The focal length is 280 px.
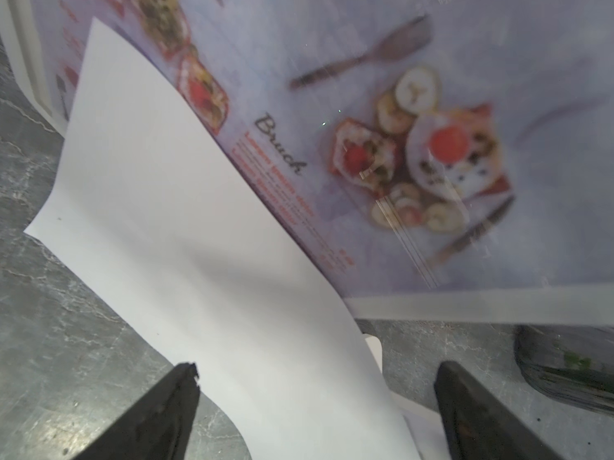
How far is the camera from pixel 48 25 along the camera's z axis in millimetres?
94

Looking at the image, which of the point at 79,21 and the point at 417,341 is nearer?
the point at 79,21

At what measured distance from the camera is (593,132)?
0.121 ft

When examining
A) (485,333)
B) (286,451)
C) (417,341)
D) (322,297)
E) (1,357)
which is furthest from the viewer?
(485,333)

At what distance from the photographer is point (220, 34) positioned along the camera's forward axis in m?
0.059

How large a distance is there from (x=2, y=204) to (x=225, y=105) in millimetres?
159

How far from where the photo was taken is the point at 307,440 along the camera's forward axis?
16.4cm

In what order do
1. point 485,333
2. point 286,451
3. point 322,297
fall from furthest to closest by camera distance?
point 485,333 > point 286,451 > point 322,297

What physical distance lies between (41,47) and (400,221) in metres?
0.144

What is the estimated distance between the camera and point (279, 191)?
0.082 m

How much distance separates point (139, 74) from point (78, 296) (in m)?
0.137

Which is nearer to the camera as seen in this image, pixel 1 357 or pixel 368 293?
pixel 368 293

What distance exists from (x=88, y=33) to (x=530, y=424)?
517 millimetres

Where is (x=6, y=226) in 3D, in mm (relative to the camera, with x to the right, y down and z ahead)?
(-158, -2, 148)

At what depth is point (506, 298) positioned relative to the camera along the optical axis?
0.202ft

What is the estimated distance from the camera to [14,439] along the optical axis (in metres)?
0.149

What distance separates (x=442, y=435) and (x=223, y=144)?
0.120 meters

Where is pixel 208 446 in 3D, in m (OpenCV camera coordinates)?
(-0.065, 0.134, 0.188)

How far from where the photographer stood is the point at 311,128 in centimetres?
6.2

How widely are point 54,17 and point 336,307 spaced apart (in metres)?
0.130

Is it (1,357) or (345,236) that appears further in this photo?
(1,357)

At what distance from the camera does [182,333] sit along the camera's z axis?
0.179 m

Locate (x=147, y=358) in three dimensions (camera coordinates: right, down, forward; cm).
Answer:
(-9.8, 7.4, 17.4)
